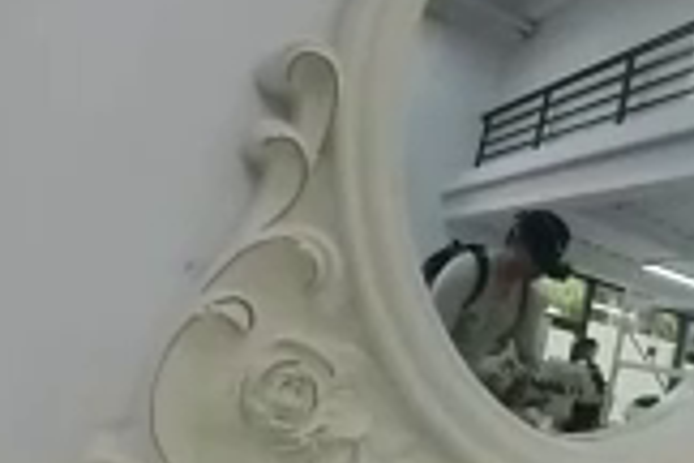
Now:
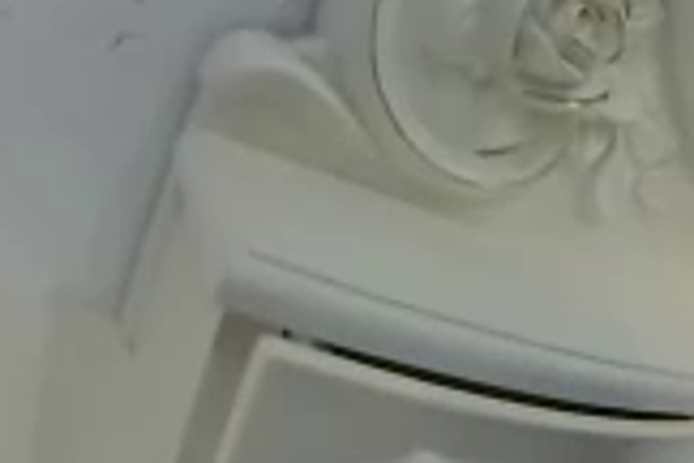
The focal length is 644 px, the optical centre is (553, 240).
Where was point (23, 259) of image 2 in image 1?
out of view
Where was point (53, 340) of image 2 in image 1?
out of view
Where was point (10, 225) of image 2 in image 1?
out of view
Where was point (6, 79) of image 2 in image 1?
out of view
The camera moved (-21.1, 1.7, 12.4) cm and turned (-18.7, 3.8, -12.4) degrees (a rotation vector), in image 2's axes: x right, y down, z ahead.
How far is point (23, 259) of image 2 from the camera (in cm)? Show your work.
Same point in image 1: out of view, so can't triangulate
Depth ≈ 20.7 cm
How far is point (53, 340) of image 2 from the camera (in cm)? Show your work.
Same point in image 1: out of view, so can't triangulate
Depth ≈ 21.3 cm
